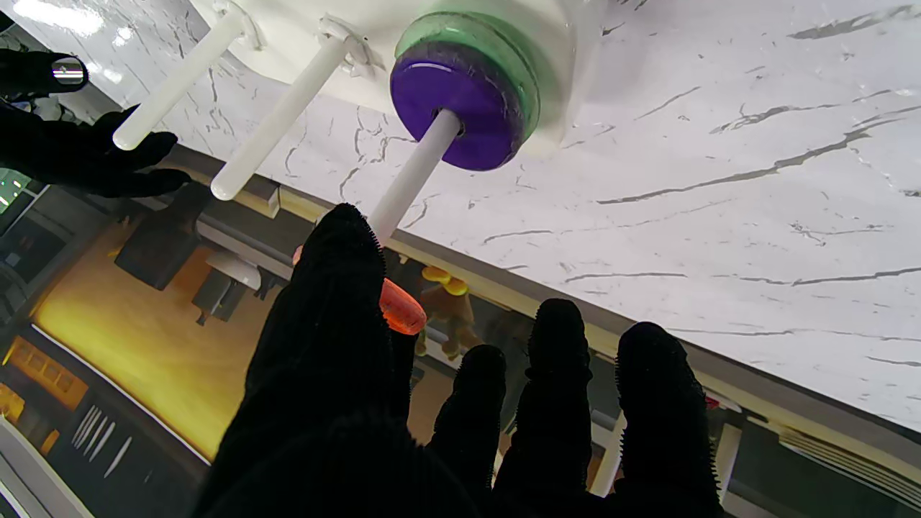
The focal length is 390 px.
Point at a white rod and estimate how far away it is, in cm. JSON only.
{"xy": [232, 178], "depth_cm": 16.0}
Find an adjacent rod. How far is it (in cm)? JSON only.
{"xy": [439, 135], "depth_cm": 14.3}
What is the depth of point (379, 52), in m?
0.17
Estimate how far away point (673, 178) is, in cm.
19.6
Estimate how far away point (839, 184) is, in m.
0.15
